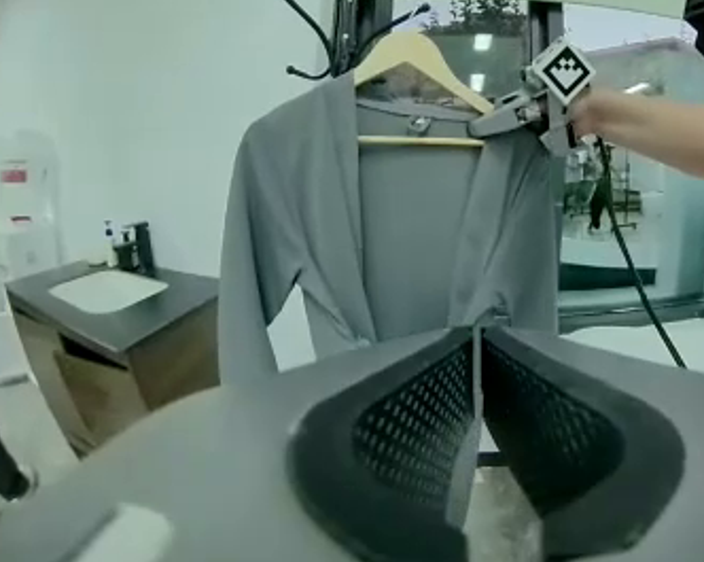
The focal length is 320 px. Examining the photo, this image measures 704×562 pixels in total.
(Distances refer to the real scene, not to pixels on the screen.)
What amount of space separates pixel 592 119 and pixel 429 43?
26.5 centimetres

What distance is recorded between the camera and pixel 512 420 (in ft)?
0.32

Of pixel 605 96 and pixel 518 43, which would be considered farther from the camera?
pixel 518 43

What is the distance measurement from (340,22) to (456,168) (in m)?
0.49

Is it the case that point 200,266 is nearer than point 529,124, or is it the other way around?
point 529,124

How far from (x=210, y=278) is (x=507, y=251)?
106.2 cm

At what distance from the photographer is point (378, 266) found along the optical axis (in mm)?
502

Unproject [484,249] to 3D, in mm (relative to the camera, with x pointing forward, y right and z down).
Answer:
(451, 193, -41)

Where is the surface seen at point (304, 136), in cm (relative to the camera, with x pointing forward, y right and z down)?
(44.1, -7.7, -19.7)

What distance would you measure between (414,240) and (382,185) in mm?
95

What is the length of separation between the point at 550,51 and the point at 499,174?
0.626 feet

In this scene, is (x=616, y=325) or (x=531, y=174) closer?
(x=531, y=174)

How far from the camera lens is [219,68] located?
0.99 m

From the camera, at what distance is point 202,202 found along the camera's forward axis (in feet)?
3.79

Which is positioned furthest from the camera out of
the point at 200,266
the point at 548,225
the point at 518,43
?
the point at 200,266

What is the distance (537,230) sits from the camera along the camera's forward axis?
424 mm

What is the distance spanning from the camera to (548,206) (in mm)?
411

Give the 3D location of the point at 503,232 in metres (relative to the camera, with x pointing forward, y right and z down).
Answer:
(0.436, 0.219, -0.065)

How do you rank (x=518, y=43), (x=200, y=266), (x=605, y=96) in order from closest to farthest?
(x=605, y=96), (x=518, y=43), (x=200, y=266)

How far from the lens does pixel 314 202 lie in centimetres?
46.4

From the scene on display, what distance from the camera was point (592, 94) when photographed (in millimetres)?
297

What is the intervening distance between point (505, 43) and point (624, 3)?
1.541 feet

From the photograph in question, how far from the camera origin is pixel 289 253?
0.48 meters
